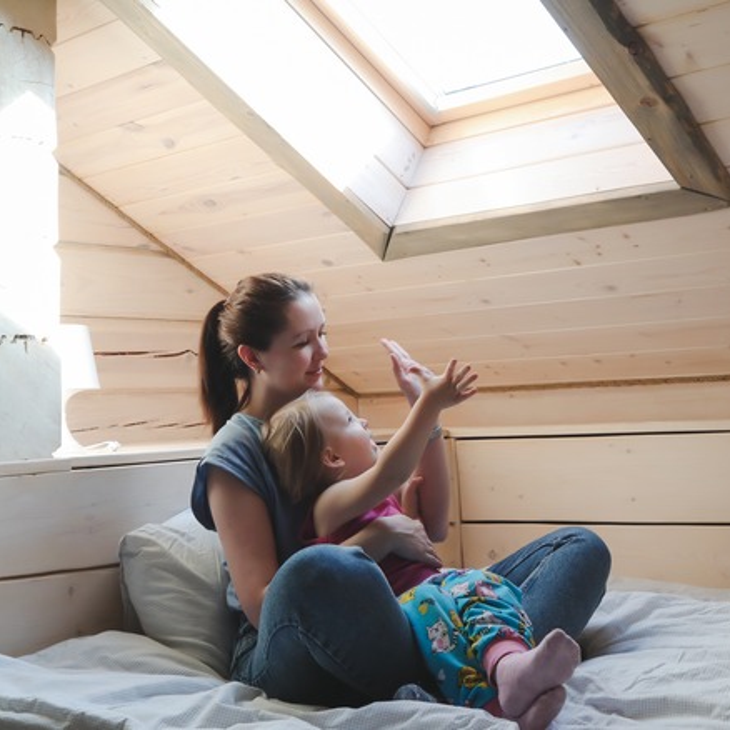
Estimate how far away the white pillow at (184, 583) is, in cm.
166.5
